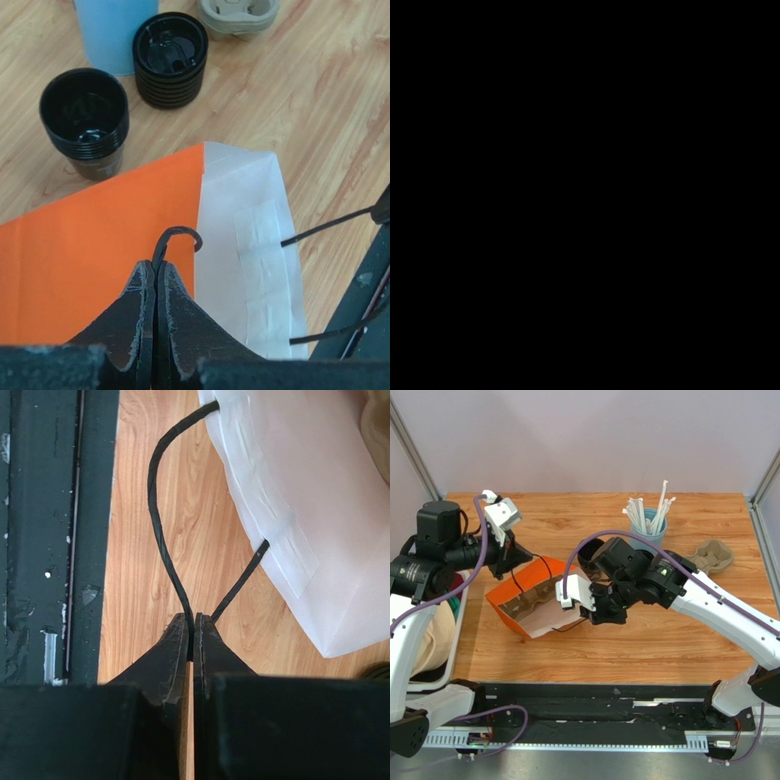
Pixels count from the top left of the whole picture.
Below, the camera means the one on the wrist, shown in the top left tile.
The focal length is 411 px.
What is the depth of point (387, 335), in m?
0.477
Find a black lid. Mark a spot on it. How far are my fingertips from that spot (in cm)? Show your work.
Where the fingertips would meet: pixel (156, 276), depth ≈ 14.9 cm
Black lid: pixel (169, 56), depth ≈ 49.2 cm
Forward = object depth - fingertip depth = 49.2 - 14.9 = 34.3 cm
Right of the fingertips ≈ 1.5 cm
Down from the fingertips ≈ -22.2 cm
Distance = √(forward² + right² + down²) = √(34.3² + 1.5² + (-22.2)²) = 40.9 cm
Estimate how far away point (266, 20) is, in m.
0.533
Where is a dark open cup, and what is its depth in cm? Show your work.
Location: (84, 106)
Opposite edges: (43, 124), (128, 124)
Apparent size = 128 - 43 = 85 px
Physical size ≈ 8.9 cm
Depth = focal length · physical size / apparent size = 411 · 8.9 / 85 = 43.0 cm
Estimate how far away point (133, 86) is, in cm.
56.9
